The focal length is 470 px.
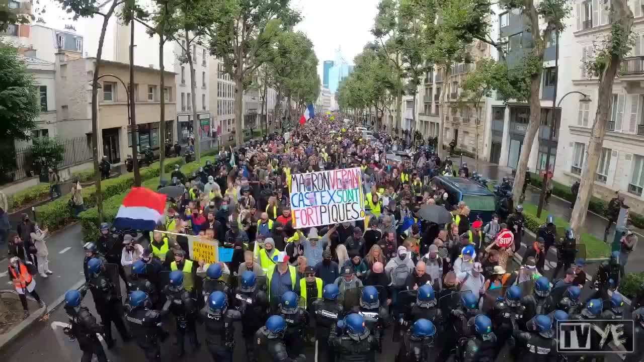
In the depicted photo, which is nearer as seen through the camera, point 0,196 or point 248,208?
point 248,208

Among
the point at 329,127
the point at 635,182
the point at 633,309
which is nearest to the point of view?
the point at 633,309

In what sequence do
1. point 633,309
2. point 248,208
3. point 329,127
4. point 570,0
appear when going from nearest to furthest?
point 633,309, point 248,208, point 570,0, point 329,127

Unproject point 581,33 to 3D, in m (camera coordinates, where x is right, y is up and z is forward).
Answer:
(14.15, 8.03, 25.86)

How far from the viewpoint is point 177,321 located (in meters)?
7.09

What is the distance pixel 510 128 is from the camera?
3603 centimetres

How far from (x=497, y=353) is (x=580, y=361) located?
1.04m

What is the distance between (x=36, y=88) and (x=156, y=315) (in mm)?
22043

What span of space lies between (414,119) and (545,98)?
12.1 m

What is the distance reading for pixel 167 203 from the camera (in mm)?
16219

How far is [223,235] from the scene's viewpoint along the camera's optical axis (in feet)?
34.2

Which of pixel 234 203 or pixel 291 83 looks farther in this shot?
pixel 291 83

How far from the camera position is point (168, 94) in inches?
1703

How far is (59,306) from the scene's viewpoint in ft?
31.6

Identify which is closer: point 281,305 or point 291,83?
point 281,305

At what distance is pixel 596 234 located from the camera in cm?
1744

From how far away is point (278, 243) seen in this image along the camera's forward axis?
392 inches

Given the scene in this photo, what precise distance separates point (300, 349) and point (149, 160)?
26.3 meters

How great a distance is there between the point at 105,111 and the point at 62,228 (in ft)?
56.9

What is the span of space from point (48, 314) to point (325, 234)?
18.6ft

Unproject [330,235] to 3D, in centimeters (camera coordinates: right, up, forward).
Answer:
(18, -116, 1012)

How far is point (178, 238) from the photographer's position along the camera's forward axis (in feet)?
30.5

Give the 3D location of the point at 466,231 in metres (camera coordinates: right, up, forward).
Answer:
(3.36, -1.16, 11.02)
